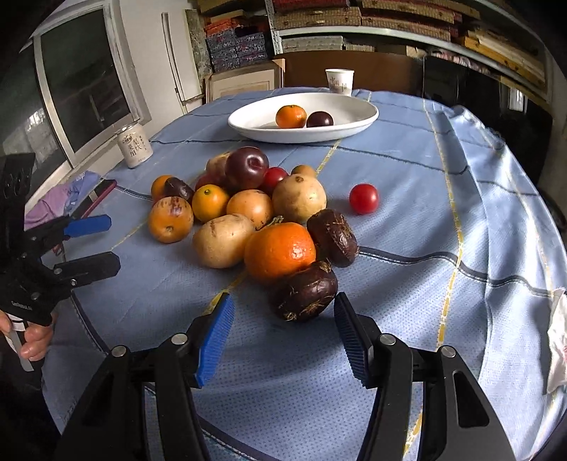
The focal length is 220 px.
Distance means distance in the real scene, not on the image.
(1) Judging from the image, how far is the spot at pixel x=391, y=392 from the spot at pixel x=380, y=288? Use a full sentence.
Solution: As the crow flies, the spot at pixel x=391, y=392 to the spot at pixel x=380, y=288 is 9.6 cm.
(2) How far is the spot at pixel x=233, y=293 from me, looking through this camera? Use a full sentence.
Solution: The distance from the camera to the spot at pixel x=233, y=293 is 14.7 cm.
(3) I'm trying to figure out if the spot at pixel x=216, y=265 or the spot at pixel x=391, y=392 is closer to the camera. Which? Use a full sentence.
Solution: In the comparison between the spot at pixel x=216, y=265 and the spot at pixel x=391, y=392, the closer to the camera is the spot at pixel x=391, y=392.
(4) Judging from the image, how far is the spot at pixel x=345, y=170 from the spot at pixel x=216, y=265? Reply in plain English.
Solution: Straight-line distance, the spot at pixel x=345, y=170 to the spot at pixel x=216, y=265: 17.5 cm.
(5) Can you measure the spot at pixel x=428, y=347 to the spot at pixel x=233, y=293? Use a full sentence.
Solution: The Euclidean distance from the spot at pixel x=428, y=347 to the spot at pixel x=233, y=293 measures 13.6 cm.
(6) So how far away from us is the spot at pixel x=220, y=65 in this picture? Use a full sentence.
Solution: The picture puts the spot at pixel x=220, y=65 at a depth of 125.3 cm.
